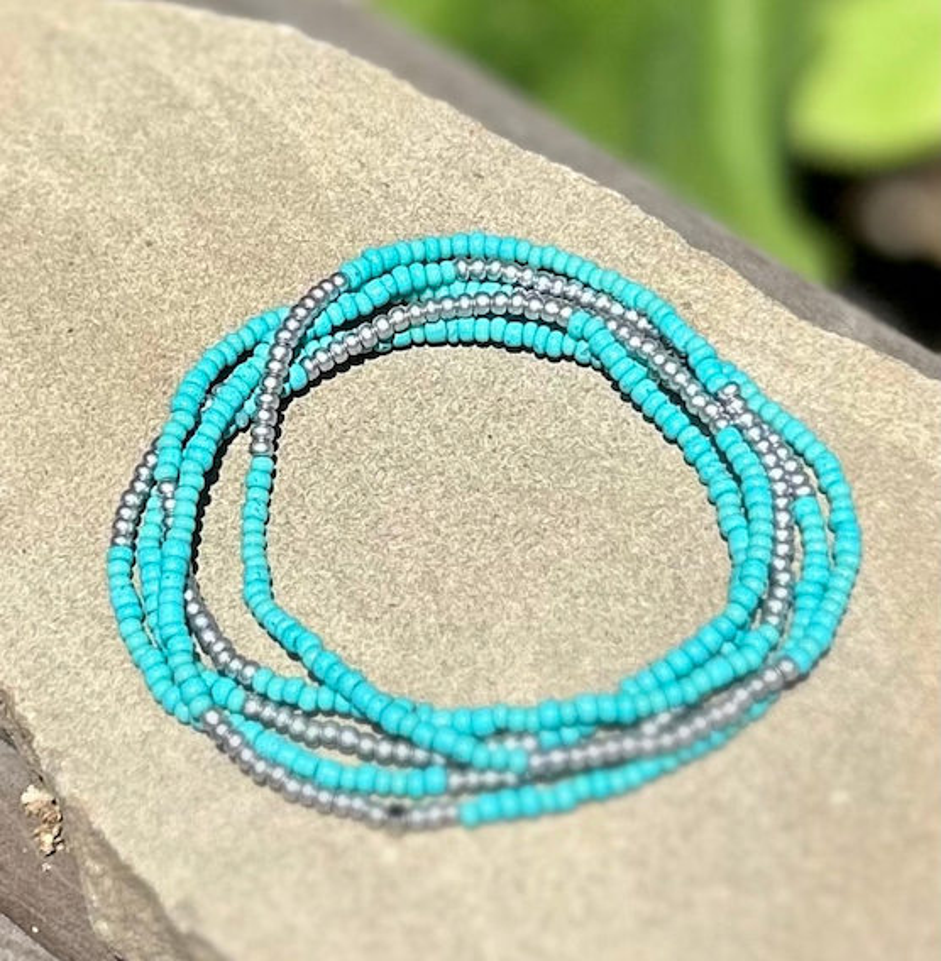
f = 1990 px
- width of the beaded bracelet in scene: 8 cm
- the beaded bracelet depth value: 21 cm
